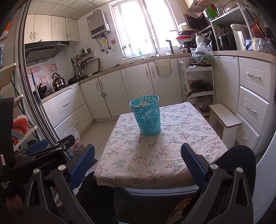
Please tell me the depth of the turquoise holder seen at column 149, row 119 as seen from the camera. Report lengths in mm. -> roughly 431 mm
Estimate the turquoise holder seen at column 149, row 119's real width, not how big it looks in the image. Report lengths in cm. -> roughly 11.1 cm
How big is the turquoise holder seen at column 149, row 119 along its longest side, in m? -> roughly 0.197 m
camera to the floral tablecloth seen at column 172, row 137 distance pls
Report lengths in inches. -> roughly 16.7 in
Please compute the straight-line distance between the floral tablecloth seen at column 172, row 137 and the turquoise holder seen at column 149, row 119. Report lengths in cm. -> roughly 12.7 cm
